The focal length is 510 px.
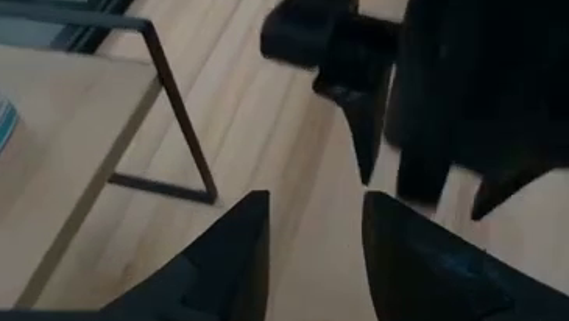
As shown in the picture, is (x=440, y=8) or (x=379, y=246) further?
(x=440, y=8)

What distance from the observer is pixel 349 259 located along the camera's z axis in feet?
1.199

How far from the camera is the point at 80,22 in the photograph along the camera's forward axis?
27.5 centimetres

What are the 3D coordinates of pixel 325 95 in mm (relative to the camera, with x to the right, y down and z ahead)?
(19, -30, 235)

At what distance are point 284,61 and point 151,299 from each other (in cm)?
17.6

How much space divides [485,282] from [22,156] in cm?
25.2

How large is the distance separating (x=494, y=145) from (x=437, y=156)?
0.018 meters

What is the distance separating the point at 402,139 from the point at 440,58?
0.032 metres

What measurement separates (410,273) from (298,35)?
157mm

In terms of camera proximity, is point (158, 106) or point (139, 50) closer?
point (158, 106)

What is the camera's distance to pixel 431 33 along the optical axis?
0.484 ft

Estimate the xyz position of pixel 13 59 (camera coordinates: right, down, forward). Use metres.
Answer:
(-0.170, -0.063, 0.309)

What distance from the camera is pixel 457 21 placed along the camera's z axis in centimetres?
14.1

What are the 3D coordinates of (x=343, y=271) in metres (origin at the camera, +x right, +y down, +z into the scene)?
(0.042, 0.078, 0.361)

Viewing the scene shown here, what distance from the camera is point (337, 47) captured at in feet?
0.724

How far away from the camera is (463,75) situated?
14.5 centimetres

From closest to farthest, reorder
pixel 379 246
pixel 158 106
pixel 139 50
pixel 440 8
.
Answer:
pixel 379 246 < pixel 440 8 < pixel 158 106 < pixel 139 50

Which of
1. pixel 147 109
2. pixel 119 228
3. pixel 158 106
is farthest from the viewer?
pixel 158 106

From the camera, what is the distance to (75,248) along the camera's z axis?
15.54 inches

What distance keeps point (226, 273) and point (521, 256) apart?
33.6cm

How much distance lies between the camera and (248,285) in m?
0.074

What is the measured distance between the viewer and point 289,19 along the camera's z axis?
0.730 feet

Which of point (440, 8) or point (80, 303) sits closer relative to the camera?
point (440, 8)
